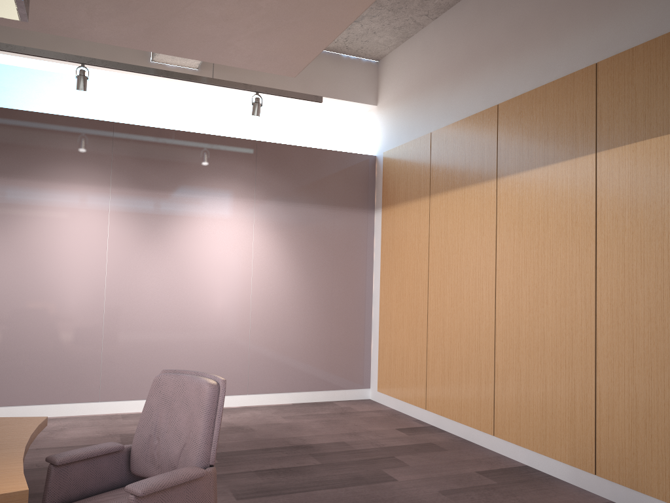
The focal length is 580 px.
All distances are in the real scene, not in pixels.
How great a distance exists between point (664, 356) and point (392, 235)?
3.62 metres

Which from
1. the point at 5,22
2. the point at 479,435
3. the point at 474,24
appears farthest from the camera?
the point at 474,24

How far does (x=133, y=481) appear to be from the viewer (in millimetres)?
2765

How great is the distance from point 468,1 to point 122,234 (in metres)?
4.23

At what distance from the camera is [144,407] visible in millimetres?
2762

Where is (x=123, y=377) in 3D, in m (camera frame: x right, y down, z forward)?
(-2.21, 1.31, 6.05)

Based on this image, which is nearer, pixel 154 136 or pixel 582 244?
pixel 582 244

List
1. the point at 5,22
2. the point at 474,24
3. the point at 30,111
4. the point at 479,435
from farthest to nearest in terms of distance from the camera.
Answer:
the point at 30,111, the point at 474,24, the point at 479,435, the point at 5,22

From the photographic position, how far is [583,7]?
4.32 metres

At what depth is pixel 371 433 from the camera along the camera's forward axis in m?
5.50

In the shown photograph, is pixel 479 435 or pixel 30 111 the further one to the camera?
pixel 30 111

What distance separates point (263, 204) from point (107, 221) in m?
1.70

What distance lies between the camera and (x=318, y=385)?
6.91 metres

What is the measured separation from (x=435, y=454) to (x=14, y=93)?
5486 millimetres

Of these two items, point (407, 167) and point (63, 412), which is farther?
point (407, 167)

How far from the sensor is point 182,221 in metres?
6.36

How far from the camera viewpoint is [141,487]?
2.15 metres

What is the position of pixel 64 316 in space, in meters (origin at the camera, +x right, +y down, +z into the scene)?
(-2.73, 0.66, 5.85)

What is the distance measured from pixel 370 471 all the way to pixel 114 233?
3.60 m

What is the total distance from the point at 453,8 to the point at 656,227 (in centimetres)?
334

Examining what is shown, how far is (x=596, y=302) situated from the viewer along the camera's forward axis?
13.4ft

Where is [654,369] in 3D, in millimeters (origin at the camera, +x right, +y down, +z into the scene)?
(2004, 737, 3639)

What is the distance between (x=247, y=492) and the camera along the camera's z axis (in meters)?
3.86
